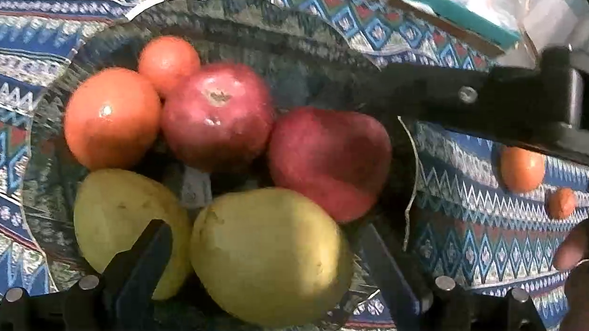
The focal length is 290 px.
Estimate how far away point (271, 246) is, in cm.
10.7
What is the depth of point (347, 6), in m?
0.263
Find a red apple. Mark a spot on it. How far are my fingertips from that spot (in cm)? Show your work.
Where the fingertips would meet: at (265, 220), depth ≈ 13.1 cm
Red apple: at (218, 115), depth ≈ 14.9 cm
Ahead = object depth − fingertip depth = 14.9 − 13.1 = 1.8 cm
Right of the fingertips ≈ -2.4 cm
Down from the fingertips ≈ -5.0 cm
Straight-line distance = √(ahead² + right² + down²) = √(1.8² + (-2.4)² + (-5.0)²) = 5.8 cm
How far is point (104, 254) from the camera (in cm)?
11.5
